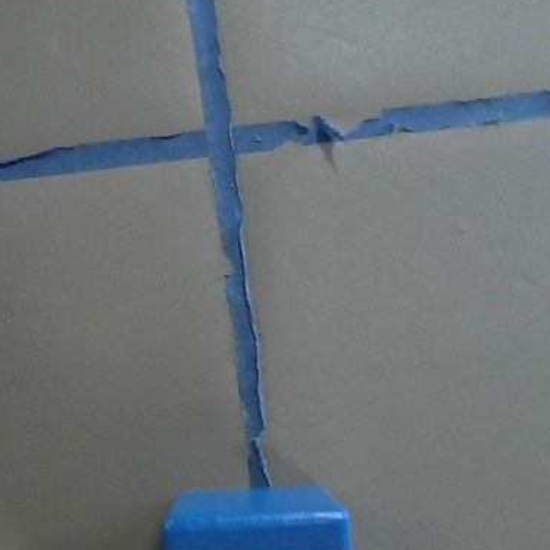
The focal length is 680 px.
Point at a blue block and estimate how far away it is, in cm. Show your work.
Position in the image: (261, 524)
Edge pixels: (163, 533), (349, 520)
Apparent span = √((349 - 163)² + (533 - 520)²) = 186 px
True span ≈ 5.0 cm
Depth = focal length × true span / apparent span = 680 × 5.0 / 186 = 18.3 cm
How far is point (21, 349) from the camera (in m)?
0.236
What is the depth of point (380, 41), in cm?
24.8
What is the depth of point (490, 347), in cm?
23.9
